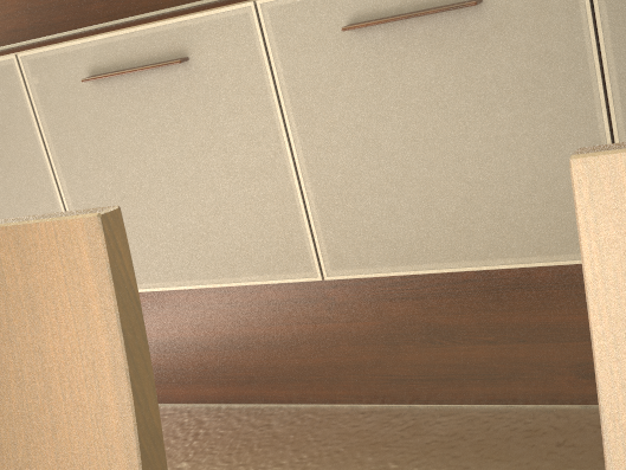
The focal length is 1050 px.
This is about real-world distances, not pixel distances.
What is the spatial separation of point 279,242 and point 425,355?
0.55 m

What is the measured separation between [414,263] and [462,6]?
506mm

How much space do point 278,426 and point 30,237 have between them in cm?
216

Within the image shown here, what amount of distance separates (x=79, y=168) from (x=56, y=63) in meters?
0.23

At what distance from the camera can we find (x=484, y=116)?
1.86 metres

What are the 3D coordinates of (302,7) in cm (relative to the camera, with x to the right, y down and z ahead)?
(-2, -42, 194)

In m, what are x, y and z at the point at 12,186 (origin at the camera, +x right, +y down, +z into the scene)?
(-0.69, -0.11, 2.43)

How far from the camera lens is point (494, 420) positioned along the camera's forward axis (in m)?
2.39

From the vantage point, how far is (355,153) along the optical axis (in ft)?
6.56

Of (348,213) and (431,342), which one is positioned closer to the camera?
(348,213)

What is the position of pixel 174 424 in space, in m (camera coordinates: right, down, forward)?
(-0.37, 0.51, 2.79)

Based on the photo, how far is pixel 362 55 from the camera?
1.92 m

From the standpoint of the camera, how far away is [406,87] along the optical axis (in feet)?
6.25

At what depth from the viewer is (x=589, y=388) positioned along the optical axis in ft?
7.64

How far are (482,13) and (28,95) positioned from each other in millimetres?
1051

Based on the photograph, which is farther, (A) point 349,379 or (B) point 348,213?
(A) point 349,379

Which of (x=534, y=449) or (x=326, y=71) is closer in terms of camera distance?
(x=326, y=71)

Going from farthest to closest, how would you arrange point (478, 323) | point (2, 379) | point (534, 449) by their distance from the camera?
point (478, 323), point (534, 449), point (2, 379)

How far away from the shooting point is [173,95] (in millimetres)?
2141

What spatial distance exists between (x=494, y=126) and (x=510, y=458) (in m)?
0.76

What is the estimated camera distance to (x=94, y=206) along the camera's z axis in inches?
92.1

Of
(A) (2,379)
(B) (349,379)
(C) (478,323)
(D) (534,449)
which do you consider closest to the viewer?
(A) (2,379)

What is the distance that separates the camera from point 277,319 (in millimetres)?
2654
